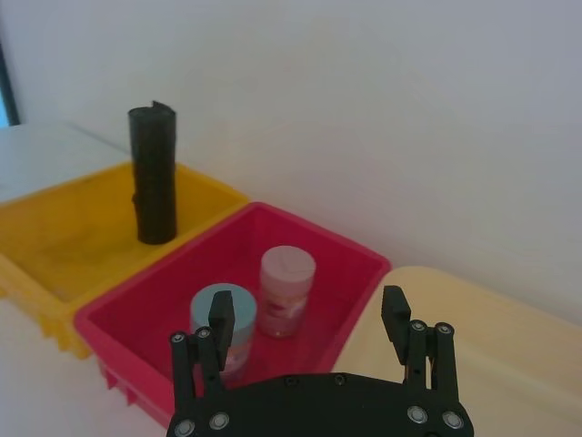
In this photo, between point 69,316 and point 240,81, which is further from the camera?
point 240,81

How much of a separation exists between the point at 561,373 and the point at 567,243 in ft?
0.41

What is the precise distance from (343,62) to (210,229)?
0.23 metres

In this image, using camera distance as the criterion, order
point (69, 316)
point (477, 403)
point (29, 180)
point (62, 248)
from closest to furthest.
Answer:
point (69, 316) < point (477, 403) < point (62, 248) < point (29, 180)

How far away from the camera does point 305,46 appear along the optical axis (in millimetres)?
381

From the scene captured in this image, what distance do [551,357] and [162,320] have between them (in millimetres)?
374

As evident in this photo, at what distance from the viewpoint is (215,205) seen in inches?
18.26

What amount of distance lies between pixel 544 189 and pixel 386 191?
15.0 cm

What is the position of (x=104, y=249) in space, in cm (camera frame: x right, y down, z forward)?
(-22.3, 3.7, 42.1)

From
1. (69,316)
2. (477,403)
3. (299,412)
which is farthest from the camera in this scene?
(477,403)

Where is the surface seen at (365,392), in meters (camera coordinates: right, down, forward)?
(0.022, 0.053, 0.108)

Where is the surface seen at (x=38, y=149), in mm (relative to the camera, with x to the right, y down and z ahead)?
(-412, -111, 573)

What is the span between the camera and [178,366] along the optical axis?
133 millimetres

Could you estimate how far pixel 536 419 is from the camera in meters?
0.33

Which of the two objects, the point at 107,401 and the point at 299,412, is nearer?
the point at 299,412

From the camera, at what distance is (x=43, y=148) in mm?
577

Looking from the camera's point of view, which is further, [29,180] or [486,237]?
[29,180]

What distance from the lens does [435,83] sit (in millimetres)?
338

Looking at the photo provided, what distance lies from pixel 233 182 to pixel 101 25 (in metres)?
0.29

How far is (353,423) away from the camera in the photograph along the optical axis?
0.323 ft

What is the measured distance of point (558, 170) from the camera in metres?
0.32

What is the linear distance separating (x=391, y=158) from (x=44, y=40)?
23.06 inches

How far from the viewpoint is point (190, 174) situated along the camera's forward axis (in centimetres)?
46.7
